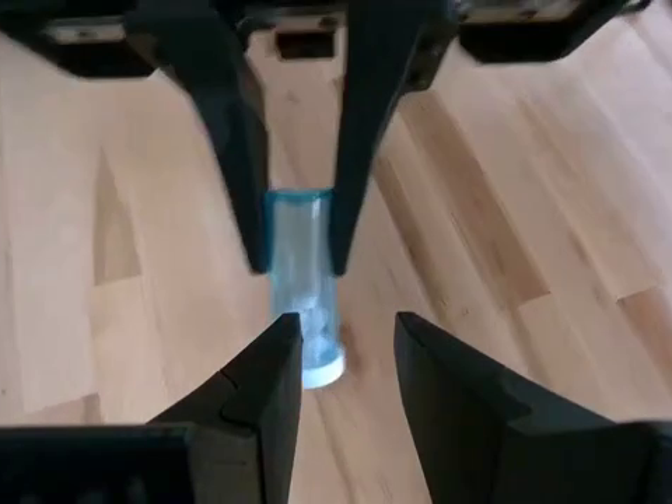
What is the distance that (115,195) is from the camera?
0.322 m

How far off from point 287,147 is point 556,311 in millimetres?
229

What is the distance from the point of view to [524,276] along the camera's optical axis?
0.332 m

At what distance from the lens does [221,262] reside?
12.23 inches

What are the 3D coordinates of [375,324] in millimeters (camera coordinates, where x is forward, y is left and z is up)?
(305, -26, -48)

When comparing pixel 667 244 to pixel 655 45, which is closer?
pixel 667 244

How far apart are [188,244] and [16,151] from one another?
155 millimetres

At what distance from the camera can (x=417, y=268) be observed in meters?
0.326

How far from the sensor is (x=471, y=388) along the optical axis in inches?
2.72

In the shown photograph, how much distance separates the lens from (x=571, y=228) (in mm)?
353

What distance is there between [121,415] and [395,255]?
0.205 metres

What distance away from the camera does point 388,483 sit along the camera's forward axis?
266 millimetres

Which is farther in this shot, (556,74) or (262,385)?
(556,74)

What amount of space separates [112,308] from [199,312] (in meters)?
0.056

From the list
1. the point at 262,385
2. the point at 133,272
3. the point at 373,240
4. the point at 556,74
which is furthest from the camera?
the point at 556,74

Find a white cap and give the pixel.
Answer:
(325, 371)

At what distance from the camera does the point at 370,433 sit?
277mm

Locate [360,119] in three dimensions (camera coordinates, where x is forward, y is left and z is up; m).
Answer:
(0.126, -0.007, 0.037)
